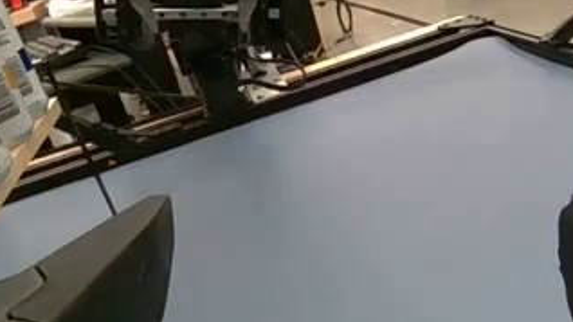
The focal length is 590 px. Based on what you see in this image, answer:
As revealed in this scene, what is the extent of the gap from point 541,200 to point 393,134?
20.6 cm

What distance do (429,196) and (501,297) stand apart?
13.9cm

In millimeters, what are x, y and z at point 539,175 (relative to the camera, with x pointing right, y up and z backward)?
(205, -11, -464)

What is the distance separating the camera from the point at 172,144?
76.5cm

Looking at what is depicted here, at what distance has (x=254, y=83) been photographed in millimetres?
779

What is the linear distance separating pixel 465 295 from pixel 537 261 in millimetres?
54

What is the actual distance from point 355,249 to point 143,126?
1.469 ft

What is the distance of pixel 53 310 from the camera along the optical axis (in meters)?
0.067

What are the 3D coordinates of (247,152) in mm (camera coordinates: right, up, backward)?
(-44, 11, -684)

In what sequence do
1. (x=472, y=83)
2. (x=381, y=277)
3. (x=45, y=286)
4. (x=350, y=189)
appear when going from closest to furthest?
(x=45, y=286), (x=381, y=277), (x=350, y=189), (x=472, y=83)

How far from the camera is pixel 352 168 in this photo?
1.869 ft

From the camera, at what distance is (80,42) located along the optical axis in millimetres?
1276

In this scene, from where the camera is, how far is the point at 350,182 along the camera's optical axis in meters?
0.548

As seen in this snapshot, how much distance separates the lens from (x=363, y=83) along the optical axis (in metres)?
0.783

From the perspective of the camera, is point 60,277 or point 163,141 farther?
point 163,141

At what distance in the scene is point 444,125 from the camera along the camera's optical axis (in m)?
0.597

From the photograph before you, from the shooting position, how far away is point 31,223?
674 millimetres

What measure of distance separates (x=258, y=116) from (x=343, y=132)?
0.152m

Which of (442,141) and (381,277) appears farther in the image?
(442,141)

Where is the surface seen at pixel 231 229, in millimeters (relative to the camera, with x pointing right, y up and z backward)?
(-48, -61, -534)

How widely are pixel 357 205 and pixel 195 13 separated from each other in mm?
254

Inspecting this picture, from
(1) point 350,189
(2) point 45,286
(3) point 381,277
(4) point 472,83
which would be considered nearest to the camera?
(2) point 45,286

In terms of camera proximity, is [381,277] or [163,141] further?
[163,141]
